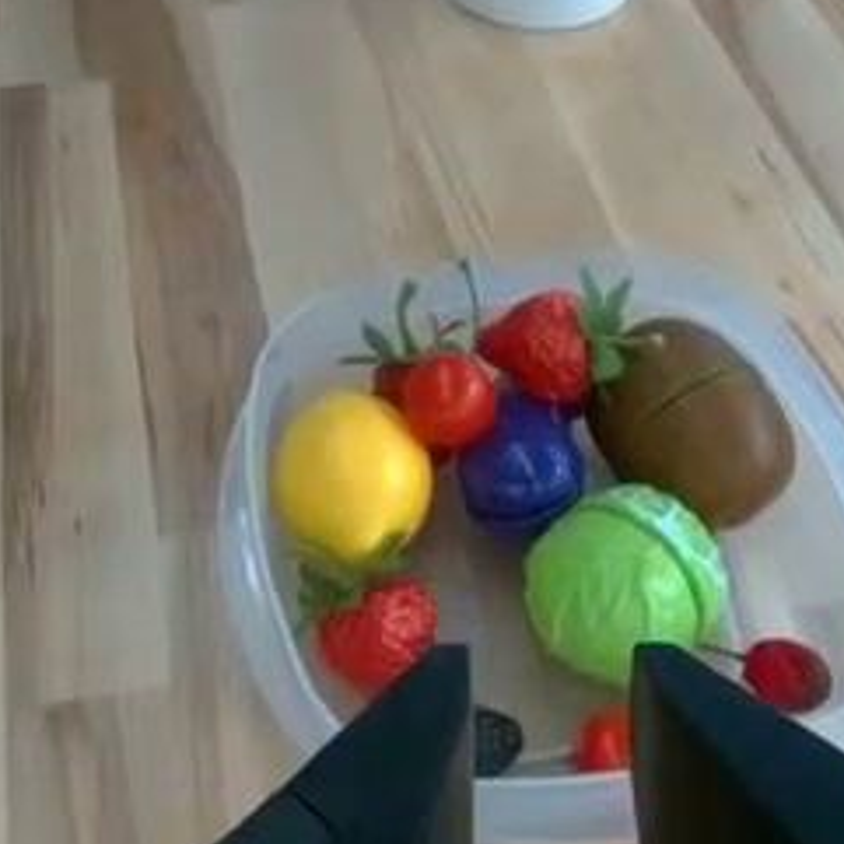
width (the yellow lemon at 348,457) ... 4 cm
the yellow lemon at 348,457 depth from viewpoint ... 31 cm
